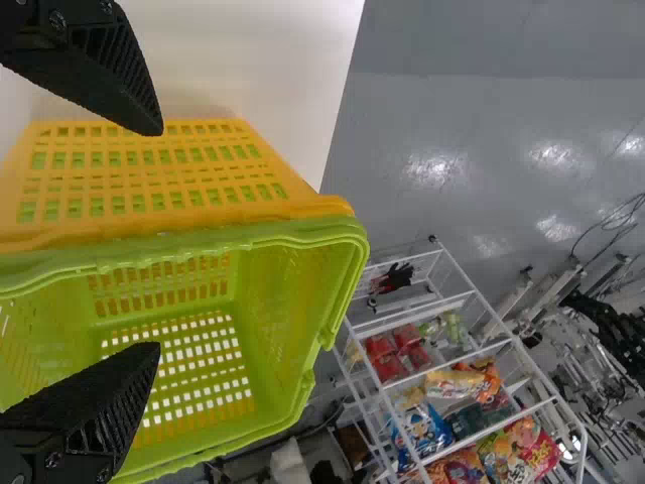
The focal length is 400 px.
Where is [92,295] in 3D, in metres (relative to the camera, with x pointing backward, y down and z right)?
(-0.475, 0.070, -0.277)

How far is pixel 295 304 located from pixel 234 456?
346.9 cm

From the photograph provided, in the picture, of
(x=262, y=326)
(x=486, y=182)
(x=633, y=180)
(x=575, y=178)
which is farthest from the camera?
(x=633, y=180)

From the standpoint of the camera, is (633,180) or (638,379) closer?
(633,180)

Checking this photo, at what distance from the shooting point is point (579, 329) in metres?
3.32

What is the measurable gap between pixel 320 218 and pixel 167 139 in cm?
16.7

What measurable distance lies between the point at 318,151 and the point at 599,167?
2.54m

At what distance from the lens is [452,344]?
1.97 metres

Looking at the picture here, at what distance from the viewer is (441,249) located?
81.85 inches

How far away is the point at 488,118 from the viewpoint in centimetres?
166.3

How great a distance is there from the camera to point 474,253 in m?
2.53

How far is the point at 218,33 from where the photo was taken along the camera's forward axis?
0.35 m

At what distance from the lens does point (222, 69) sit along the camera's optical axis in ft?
1.21

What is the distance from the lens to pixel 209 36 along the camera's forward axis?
34.5 cm

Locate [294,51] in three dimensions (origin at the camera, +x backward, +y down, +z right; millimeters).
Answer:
(-385, -182, -26)

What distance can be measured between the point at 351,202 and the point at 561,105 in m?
1.08

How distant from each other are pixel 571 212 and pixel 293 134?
282.2 cm

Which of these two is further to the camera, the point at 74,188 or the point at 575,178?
the point at 575,178

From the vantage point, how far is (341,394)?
11.177 feet

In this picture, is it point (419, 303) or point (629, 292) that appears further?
point (629, 292)

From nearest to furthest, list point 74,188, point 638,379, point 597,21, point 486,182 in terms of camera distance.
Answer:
1. point 74,188
2. point 597,21
3. point 486,182
4. point 638,379

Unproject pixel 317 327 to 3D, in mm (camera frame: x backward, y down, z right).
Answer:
(-347, 78, -3)

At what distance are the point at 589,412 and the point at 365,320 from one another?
2.23 metres
